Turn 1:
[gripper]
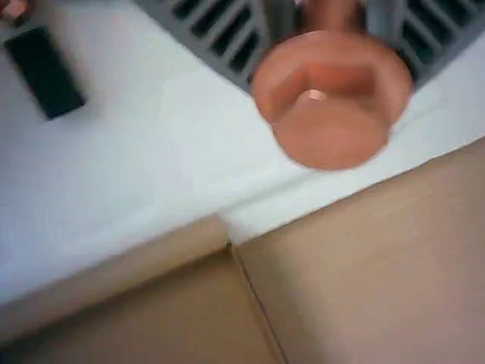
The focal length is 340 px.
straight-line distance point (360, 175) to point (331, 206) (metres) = 0.036
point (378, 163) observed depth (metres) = 0.302
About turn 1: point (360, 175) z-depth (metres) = 0.303
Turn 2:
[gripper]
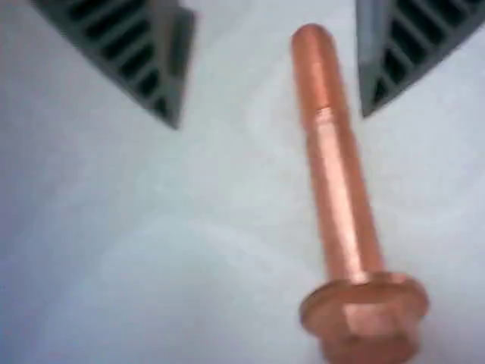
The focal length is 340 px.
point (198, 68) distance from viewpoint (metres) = 0.133
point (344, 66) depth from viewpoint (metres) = 0.125
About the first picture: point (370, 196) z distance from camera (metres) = 0.300
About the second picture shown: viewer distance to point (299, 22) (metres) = 0.120
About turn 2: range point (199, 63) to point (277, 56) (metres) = 0.030
